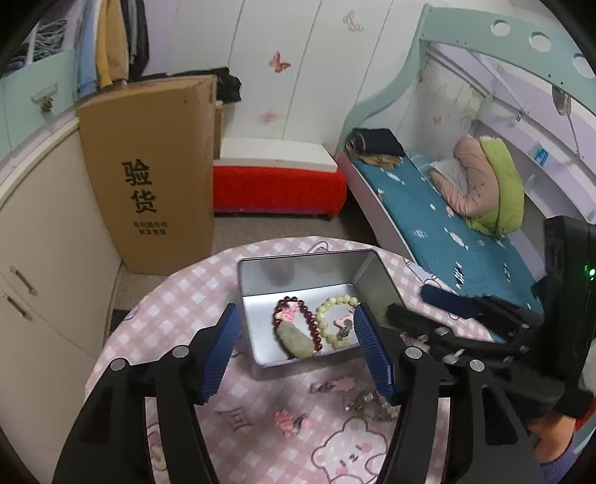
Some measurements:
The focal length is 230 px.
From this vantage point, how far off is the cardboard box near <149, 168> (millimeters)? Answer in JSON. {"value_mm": 593}
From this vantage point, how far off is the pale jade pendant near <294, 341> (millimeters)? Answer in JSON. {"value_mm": 205}
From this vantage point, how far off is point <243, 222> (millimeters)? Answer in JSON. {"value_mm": 1324}
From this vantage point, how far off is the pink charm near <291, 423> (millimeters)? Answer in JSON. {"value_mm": 165}
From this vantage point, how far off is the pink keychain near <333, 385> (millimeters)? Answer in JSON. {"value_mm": 195}
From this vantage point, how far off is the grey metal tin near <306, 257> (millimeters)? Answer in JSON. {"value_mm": 215}
